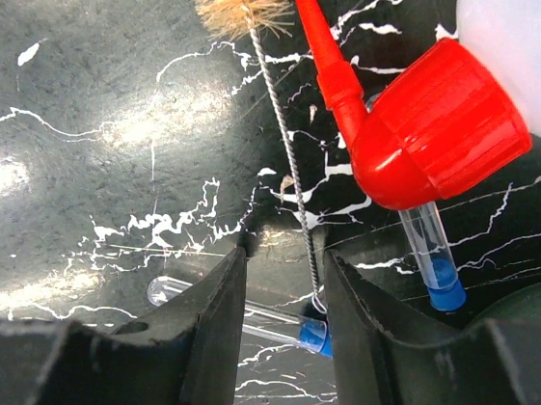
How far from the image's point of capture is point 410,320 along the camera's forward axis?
0.08 m

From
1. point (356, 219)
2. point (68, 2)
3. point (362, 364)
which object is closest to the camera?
point (362, 364)

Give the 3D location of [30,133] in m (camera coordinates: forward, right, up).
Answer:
(0.137, -0.085, 0.024)

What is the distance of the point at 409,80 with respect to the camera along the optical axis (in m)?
0.09

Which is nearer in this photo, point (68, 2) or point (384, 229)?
point (68, 2)

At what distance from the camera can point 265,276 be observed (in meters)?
0.16

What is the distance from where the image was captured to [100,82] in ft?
0.41

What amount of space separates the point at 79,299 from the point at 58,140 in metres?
0.07

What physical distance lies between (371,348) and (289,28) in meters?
0.09

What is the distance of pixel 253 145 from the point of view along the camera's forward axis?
0.433 feet

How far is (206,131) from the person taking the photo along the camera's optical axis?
0.431 ft

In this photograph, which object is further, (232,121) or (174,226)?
(174,226)

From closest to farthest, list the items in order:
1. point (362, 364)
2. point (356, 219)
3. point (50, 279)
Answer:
point (362, 364)
point (356, 219)
point (50, 279)

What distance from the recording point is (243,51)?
0.12 metres

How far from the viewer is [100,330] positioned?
18.0cm

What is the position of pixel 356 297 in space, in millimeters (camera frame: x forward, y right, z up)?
(92, 21, -23)

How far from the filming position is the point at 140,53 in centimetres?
12.1

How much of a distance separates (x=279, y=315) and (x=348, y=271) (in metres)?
0.06

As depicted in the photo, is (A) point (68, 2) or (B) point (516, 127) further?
(A) point (68, 2)

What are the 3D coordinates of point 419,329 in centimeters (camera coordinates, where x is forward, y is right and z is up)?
(6.9, 2.8, -2.4)

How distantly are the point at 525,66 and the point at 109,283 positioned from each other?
165 mm

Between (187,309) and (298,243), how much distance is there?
0.07 metres

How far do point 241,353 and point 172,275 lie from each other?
0.174 ft
